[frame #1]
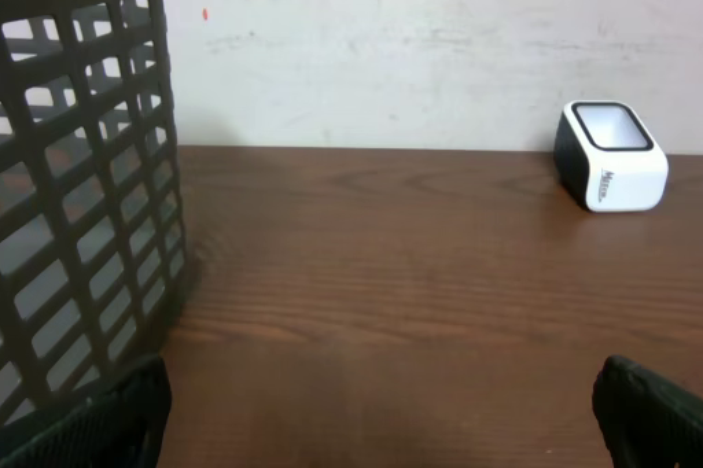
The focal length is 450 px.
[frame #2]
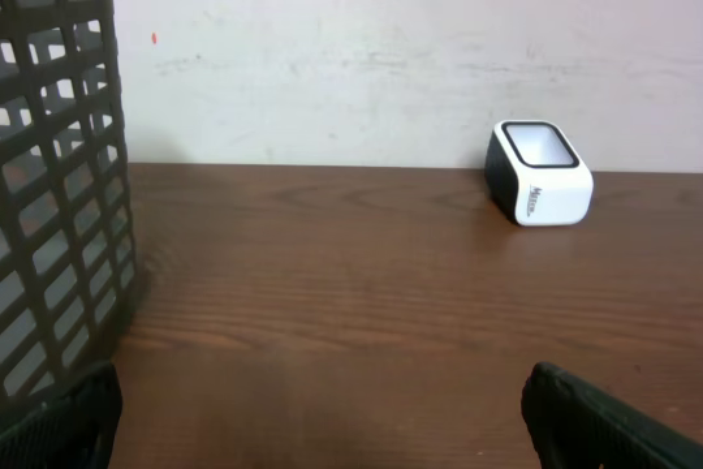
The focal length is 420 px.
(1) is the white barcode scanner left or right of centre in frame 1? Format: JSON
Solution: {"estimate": "right"}
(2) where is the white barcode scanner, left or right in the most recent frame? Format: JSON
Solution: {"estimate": "right"}
